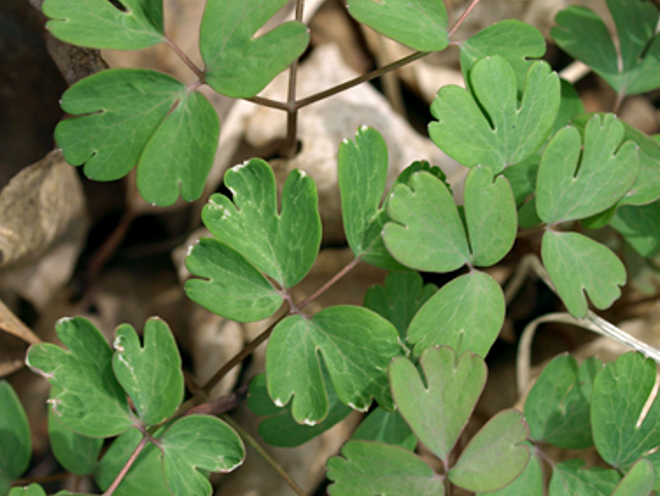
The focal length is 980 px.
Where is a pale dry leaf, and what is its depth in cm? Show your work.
Pixel: (39, 228)
Edges: (28, 300), (53, 151)
Apparent size = sqrt((53 - 28)^2 + (300 - 151)^2) = 151 px
Actual size: about 2.2 cm
Depth = focal length * actual size / apparent size = 980 * 2.2 / 151 = 14.3 cm
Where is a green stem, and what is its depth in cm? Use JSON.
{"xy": [300, 16], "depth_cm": 12.3}
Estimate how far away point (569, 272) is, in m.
0.119
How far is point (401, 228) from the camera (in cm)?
11.4
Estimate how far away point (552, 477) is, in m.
0.126
